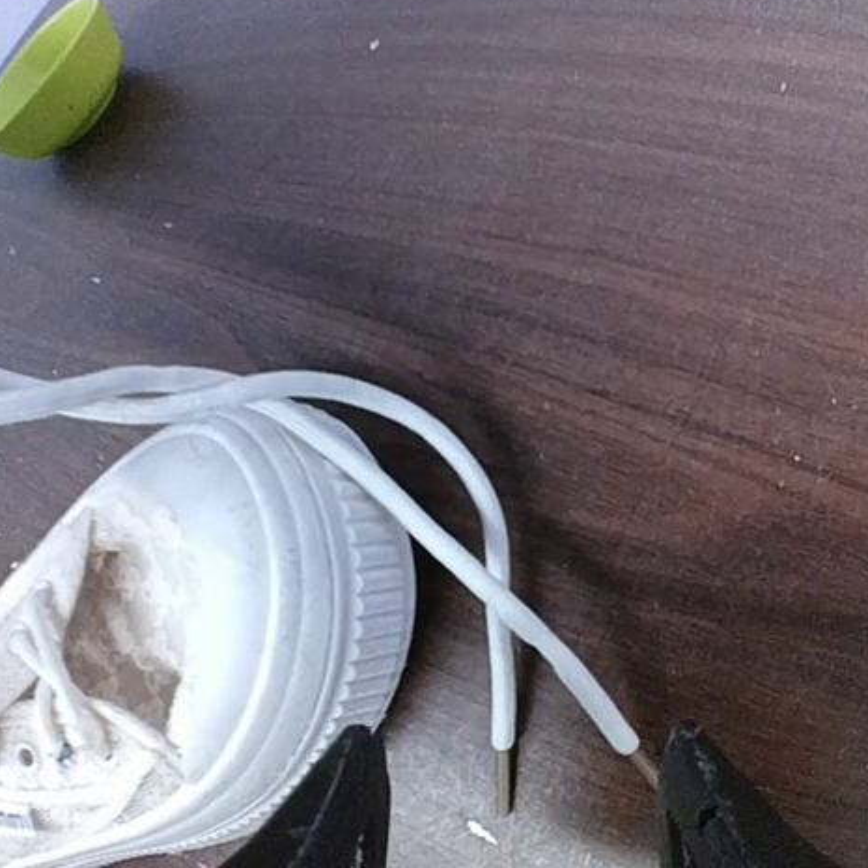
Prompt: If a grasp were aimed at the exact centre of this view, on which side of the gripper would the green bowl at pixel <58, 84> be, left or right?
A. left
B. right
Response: A.

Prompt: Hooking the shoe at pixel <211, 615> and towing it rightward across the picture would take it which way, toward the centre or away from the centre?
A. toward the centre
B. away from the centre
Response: A.

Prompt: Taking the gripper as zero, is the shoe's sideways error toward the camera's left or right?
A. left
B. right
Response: A.

